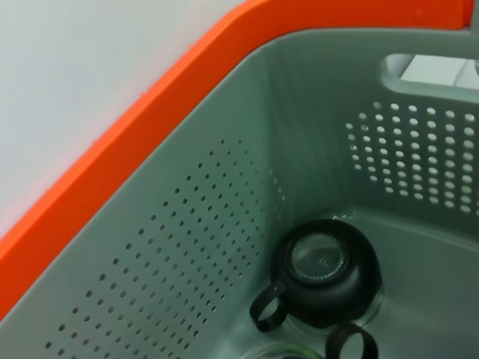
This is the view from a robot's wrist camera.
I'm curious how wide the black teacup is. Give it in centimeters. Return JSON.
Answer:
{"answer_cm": 7.2}
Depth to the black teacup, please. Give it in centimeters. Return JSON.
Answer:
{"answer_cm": 29.4}
